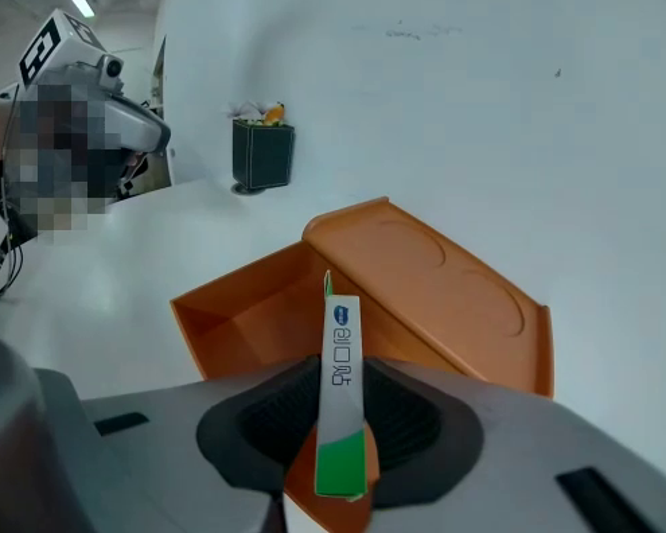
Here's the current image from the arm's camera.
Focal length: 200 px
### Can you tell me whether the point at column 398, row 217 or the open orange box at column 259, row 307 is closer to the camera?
The open orange box at column 259, row 307.

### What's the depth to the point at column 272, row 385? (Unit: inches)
3.0 inches.

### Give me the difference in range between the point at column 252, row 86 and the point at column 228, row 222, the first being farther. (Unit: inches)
3.7 inches.

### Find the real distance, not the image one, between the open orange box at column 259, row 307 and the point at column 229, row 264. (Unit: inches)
3.3 inches.

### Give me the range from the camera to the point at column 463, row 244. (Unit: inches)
8.6 inches.

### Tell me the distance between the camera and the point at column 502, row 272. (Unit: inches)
7.6 inches.

